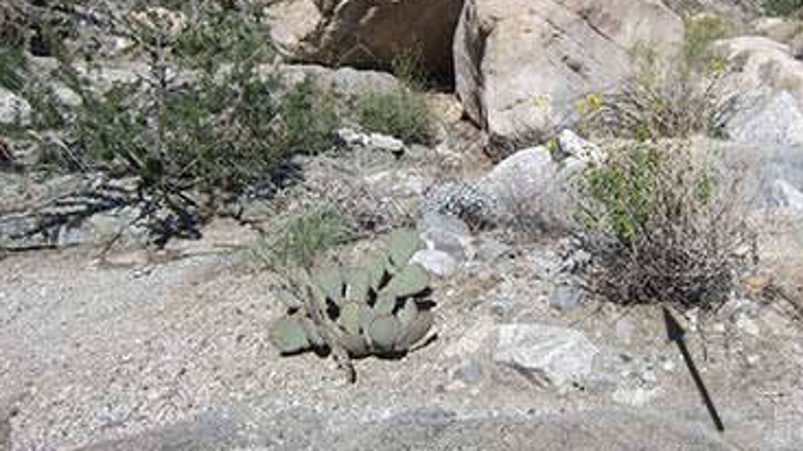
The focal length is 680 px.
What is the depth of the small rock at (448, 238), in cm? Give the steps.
Edge pixels: (418, 224), (472, 246)
Physical size ~ 30.0 cm
Apparent size = sqrt((472 - 418)**2 + (246 - 224)**2) = 58 px
Depth = focal length * physical size / apparent size = 680 * 30.0 / 58 = 351.7 cm
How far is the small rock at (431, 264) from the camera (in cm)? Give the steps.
Edge pixels: (410, 261), (456, 261)
Physical size ~ 21.5 cm
Apparent size = 456 - 410 = 46 px
Depth = focal length * physical size / apparent size = 680 * 21.5 / 46 = 317.8 cm
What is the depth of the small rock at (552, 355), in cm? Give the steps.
Edge pixels: (494, 344), (594, 363)
Physical size ~ 35.4 cm
Apparent size = sqrt((594 - 494)**2 + (363 - 344)**2) = 102 px
Depth = focal length * physical size / apparent size = 680 * 35.4 / 102 = 236.0 cm
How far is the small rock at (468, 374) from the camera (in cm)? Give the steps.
Edge pixels: (452, 375), (483, 375)
Physical size ~ 10.9 cm
Apparent size = 483 - 452 = 31 px
Depth = focal length * physical size / apparent size = 680 * 10.9 / 31 = 239.1 cm
